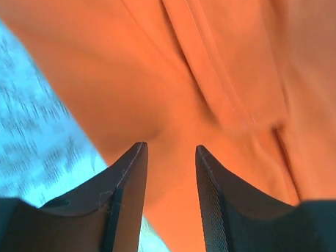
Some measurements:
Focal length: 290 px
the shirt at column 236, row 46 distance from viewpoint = 159 mm
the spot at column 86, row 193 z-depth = 84 mm
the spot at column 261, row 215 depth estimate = 40 mm
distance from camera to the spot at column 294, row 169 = 228 mm
